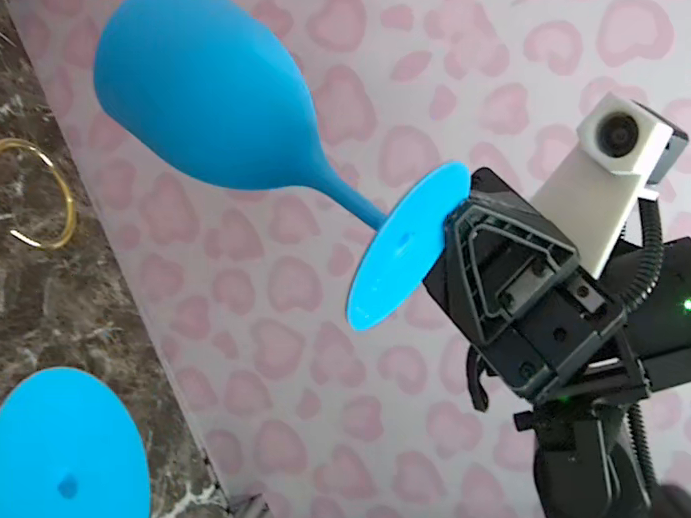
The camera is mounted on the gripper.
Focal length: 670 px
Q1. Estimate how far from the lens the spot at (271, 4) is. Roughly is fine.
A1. 77 cm

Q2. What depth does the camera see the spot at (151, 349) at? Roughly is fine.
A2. 80 cm

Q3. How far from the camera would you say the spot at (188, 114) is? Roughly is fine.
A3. 29 cm

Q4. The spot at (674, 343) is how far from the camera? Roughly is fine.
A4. 40 cm

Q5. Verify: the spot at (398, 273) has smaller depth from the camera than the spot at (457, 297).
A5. yep

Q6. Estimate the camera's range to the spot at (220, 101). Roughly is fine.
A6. 29 cm

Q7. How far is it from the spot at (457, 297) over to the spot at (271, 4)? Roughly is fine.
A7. 55 cm

